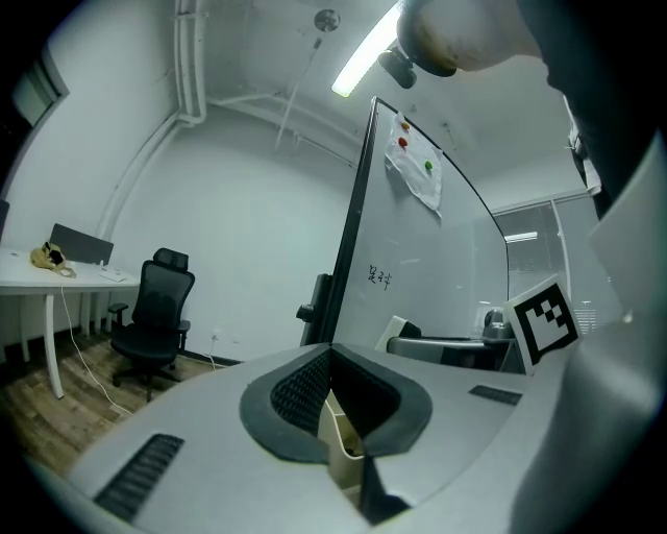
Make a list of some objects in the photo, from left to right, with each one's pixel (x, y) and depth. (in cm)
- white paper sheet: [418, 164]; 34.2 cm
- whiteboard: [442, 275]; 33.0 cm

